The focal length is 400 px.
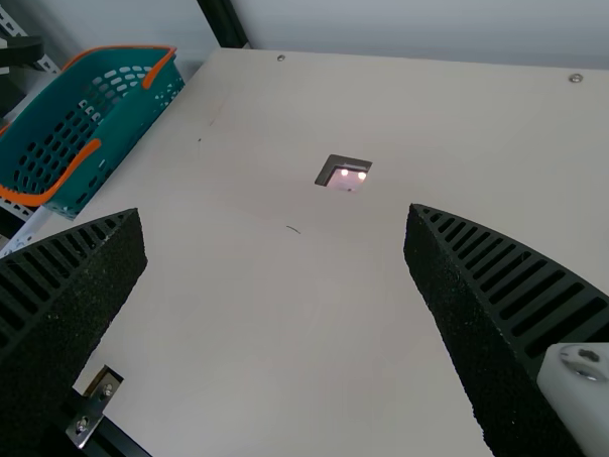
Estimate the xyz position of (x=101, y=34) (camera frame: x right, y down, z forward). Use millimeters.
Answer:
(-543, -518, 1033)

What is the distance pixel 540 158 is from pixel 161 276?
1.563 ft

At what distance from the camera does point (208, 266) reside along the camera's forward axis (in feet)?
1.647

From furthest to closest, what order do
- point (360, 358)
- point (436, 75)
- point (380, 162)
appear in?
1. point (436, 75)
2. point (380, 162)
3. point (360, 358)

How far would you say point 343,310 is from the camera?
0.418 meters

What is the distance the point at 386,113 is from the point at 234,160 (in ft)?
0.752

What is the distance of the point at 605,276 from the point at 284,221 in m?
0.333

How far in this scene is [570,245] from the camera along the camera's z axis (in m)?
0.380

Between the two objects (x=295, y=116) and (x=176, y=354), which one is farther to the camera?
(x=295, y=116)

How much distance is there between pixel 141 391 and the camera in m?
0.439

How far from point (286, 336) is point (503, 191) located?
11.09 inches

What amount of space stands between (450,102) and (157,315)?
0.463 metres

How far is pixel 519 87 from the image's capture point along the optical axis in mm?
496

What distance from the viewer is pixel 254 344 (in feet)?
1.405

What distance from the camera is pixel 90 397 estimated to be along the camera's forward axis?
0.455 m

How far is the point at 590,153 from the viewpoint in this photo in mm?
421

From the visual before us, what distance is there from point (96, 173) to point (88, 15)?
601 mm

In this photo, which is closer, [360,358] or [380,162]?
[360,358]

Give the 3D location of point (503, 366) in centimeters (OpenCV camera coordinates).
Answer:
(3.4, 2.4, 6.8)

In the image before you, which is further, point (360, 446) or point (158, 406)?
point (158, 406)

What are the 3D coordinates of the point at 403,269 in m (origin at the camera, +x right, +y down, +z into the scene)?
(0.105, 0.044, 0.421)

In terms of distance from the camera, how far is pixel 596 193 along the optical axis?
1.306 feet

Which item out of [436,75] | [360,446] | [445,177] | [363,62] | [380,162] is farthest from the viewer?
[363,62]
